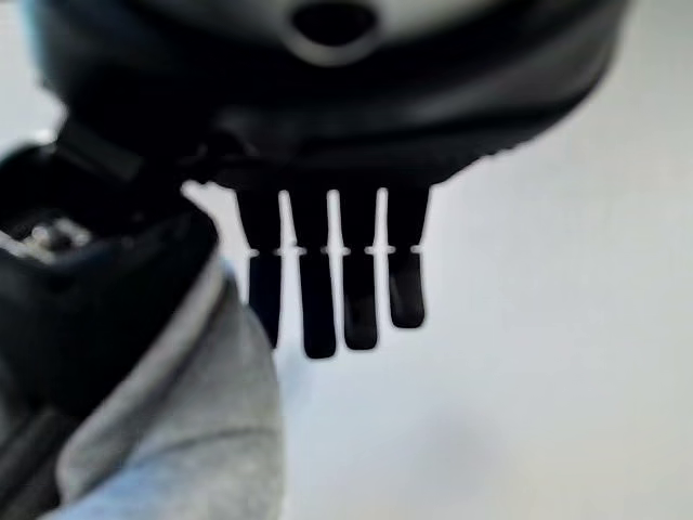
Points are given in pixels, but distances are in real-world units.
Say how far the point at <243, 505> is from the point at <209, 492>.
1.1cm
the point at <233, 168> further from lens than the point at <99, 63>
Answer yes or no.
yes
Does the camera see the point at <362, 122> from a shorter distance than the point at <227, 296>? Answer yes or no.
yes
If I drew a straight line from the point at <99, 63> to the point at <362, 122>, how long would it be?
3.9cm
